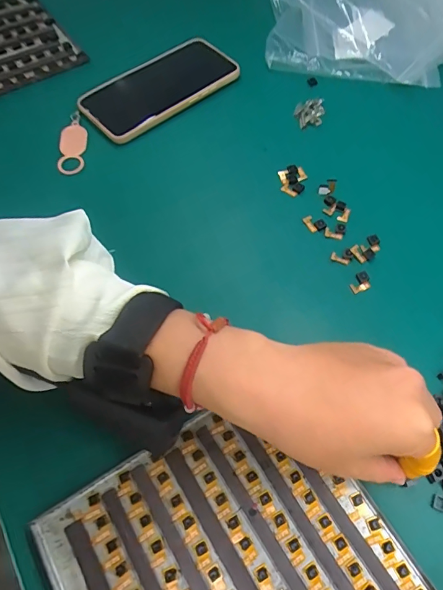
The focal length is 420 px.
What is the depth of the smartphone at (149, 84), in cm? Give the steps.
Edges: (94, 125), (224, 53)
Actual size across the line of sight ~ 15.6 cm
Size in the image = sqrt((224 - 94)**2 + (125 - 53)**2) = 149 px
Distance = focal length * actual size / size in the image = 420 * 15.6 / 149 = 44.0 cm
